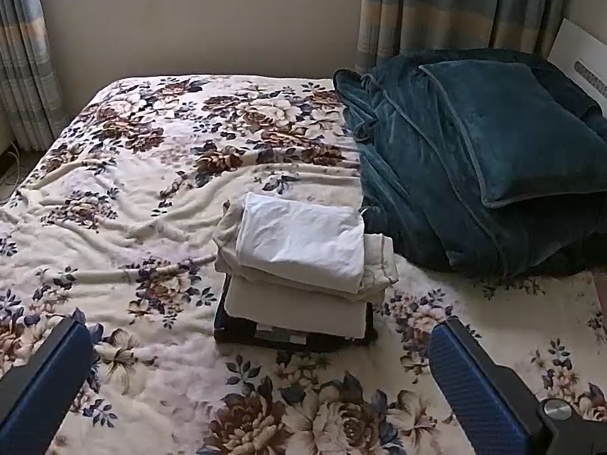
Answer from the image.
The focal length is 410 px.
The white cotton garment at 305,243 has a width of 21.7 cm.
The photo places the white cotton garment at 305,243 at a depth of 68.2 cm.
